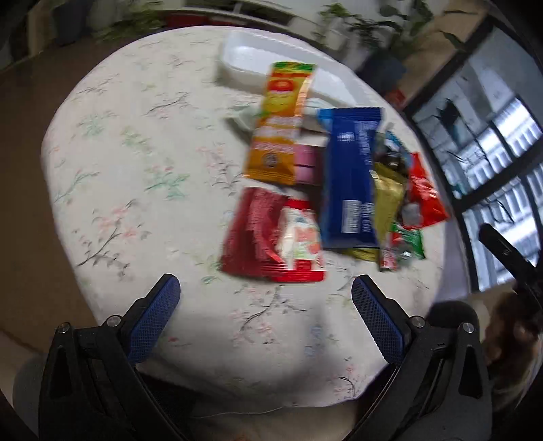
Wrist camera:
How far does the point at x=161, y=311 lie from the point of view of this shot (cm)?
7.8 cm
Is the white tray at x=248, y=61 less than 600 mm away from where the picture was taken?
yes
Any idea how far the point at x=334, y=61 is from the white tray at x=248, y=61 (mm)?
190 mm
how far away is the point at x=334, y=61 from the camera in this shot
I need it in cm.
30.9 cm
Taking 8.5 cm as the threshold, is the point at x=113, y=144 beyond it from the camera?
yes
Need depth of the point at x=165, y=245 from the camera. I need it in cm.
11.2 cm
